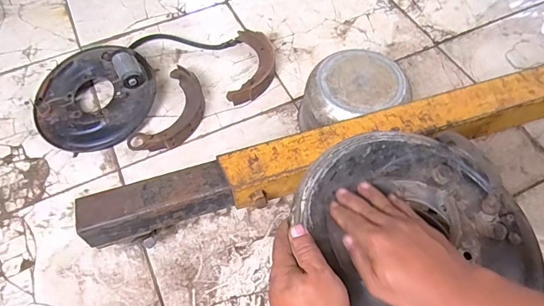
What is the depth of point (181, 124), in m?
0.902
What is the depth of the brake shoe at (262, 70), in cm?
98.6
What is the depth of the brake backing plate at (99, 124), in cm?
91.7
